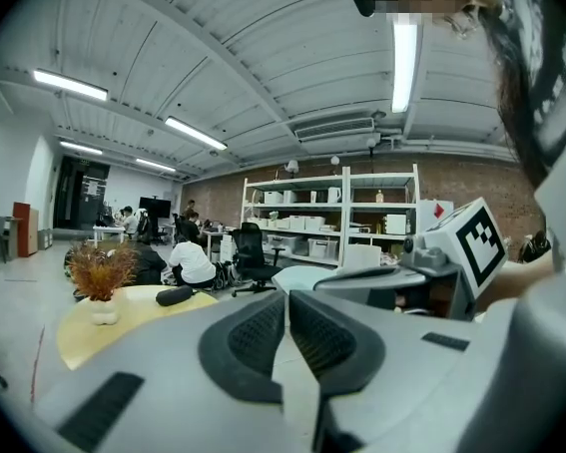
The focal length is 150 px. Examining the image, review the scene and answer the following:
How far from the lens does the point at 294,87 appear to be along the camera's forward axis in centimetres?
151.0

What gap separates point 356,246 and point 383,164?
1.651 metres

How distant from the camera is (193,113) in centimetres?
196.8

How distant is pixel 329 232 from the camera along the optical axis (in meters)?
2.112

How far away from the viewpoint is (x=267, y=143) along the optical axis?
119.29 inches

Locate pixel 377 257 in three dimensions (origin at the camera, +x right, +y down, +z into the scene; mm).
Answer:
(1155, 398, 1649)

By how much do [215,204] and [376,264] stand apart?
4415mm

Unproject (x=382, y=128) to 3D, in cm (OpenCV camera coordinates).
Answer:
(165.2, -160.5, 190.7)

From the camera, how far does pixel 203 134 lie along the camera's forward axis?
2.110m

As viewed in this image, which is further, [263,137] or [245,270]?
[263,137]

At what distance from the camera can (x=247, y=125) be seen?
241.3 cm

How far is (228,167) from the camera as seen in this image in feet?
13.851

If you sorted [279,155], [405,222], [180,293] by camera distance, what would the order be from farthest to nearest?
[279,155] > [405,222] > [180,293]

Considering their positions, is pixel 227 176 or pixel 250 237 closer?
pixel 250 237

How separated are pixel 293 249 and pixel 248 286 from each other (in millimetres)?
967

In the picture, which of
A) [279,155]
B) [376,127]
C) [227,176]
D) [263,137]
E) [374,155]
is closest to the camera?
[376,127]

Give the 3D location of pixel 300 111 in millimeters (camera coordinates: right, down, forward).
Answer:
(280, -1814, 1980)

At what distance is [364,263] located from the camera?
5.669 feet

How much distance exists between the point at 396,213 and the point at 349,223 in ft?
3.138

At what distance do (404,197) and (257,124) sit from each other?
289.6 cm

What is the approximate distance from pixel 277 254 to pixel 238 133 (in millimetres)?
2508

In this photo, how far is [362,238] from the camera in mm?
2127

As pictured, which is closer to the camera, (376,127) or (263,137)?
(376,127)
